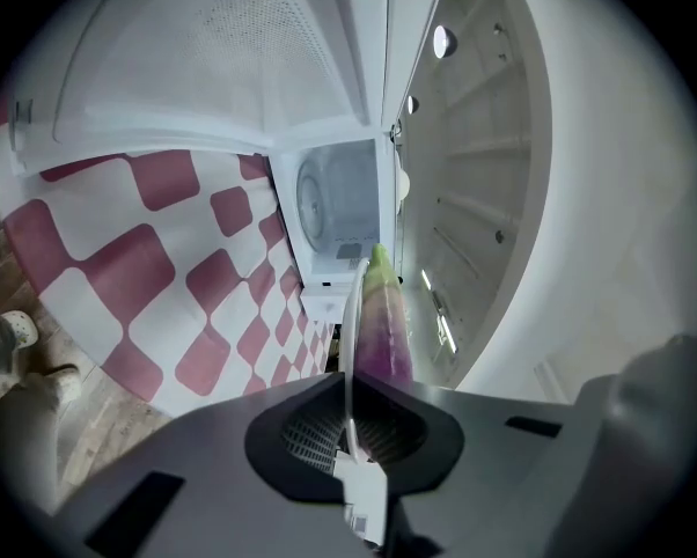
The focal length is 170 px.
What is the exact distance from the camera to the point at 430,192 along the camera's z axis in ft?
14.974

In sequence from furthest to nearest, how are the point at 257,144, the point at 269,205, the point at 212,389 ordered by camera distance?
the point at 269,205, the point at 257,144, the point at 212,389

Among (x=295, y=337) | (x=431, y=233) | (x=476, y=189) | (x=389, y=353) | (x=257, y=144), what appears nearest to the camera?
(x=389, y=353)

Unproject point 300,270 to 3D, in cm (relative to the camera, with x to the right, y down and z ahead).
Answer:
(-12.4, -2.3, 44.2)

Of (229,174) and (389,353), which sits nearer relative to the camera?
(389,353)

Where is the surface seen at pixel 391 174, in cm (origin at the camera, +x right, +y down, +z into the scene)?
(8.0, -19.3, 29.0)

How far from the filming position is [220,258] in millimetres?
215

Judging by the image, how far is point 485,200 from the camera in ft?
8.859

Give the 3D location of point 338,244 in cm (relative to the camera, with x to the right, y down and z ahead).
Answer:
(-3.2, -11.3, 57.0)

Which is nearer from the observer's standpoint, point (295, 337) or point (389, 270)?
point (389, 270)

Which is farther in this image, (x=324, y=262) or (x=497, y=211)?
(x=497, y=211)

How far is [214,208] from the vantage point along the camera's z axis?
20.1 centimetres

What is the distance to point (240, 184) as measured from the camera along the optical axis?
0.247 m

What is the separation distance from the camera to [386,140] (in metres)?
0.257

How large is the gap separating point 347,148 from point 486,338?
6.814 ft

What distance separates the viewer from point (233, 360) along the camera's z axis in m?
0.221

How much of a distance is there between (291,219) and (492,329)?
6.608 ft

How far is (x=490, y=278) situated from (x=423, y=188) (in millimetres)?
3208

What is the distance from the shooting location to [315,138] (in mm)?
249

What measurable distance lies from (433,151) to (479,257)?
3123 millimetres

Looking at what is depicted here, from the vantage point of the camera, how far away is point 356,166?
490 mm

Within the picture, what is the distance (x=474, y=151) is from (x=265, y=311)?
14.691 feet

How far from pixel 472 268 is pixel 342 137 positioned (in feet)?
13.356
